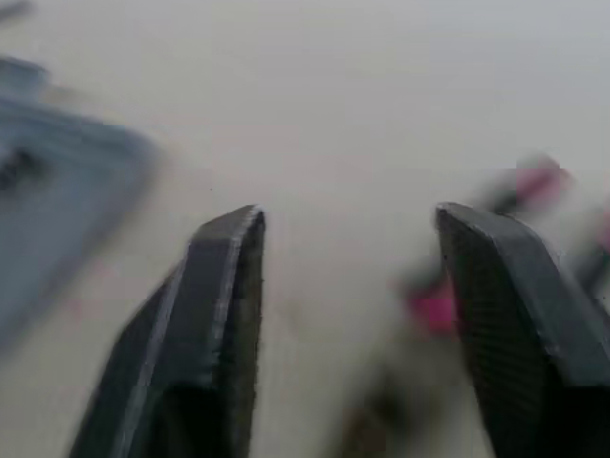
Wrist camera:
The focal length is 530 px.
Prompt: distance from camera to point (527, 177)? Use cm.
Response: 22.6 cm

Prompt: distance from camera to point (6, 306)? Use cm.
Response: 19.3 cm

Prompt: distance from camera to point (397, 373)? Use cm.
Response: 16.7 cm

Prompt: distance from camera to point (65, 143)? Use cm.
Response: 24.8 cm

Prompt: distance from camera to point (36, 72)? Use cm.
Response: 27.5 cm

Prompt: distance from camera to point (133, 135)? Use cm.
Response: 24.0 cm

